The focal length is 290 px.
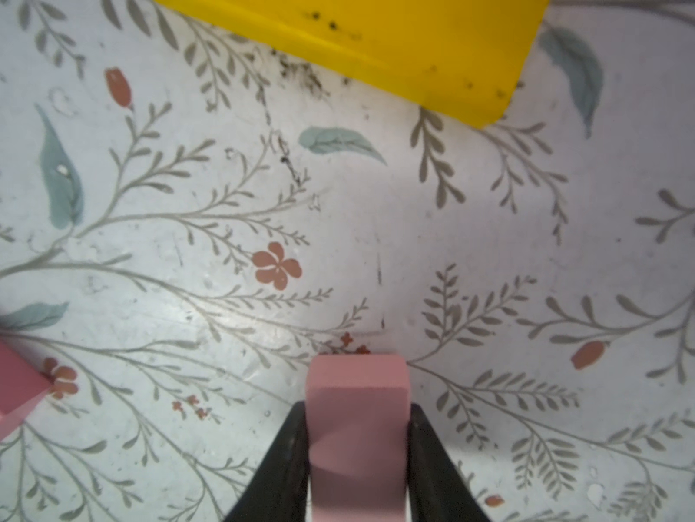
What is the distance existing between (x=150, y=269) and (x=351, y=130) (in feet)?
0.243

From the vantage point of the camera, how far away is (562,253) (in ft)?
0.277

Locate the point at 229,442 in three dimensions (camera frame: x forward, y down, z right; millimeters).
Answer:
(107, 61, -42)

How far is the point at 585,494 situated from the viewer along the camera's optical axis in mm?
103

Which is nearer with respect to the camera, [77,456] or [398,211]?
[398,211]

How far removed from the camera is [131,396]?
0.106 metres

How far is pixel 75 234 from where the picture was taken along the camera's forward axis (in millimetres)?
93

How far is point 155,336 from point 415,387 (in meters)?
0.088

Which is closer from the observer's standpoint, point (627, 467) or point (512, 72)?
point (512, 72)

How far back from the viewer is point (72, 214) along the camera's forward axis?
9.2 cm

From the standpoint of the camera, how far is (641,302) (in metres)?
0.086

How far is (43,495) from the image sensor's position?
0.119 metres

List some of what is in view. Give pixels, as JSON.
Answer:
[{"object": "small pink block", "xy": [357, 379]}]

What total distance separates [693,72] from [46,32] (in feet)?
0.565

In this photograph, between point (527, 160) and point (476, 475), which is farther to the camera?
point (476, 475)

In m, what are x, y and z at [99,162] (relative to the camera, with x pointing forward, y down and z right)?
(0.087, -0.027, -0.072)

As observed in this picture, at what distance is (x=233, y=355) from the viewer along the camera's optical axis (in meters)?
0.099

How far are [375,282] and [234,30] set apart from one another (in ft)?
0.239
